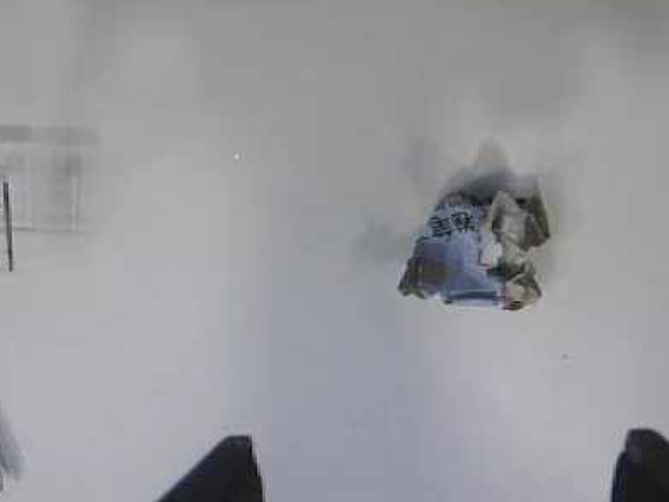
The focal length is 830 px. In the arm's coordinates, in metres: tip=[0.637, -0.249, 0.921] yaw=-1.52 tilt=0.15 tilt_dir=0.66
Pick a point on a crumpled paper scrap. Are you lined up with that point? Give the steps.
Crumpled paper scrap: at (475, 245)
Going straight down, the gripper lands at: (459, 249)
Gap right in the picture ≈ 0.004 m
Gap up in the picture ≈ 0.001 m
Picture right, in the arm's axes = (cos(yaw), sin(yaw)) = (cos(-1.52), sin(-1.52)) = (0.051, -0.999)
Picture up, in the arm's axes = (-sin(yaw), cos(yaw)) = (0.999, 0.051)
Move = gap right · picture right + gap up · picture up = 0.004 · (0.051, -0.999) + 0.001 · (0.999, 0.051) = (0.001, -0.004) m
Target = tip + move = (0.637, -0.249) + (0.001, -0.004) = (0.638, -0.253) m
Distance to move = √(0.001² + (-0.004)²) = 0.004 m
Lined up (within 0.02 m)? 0.004 < 0.02, so yes
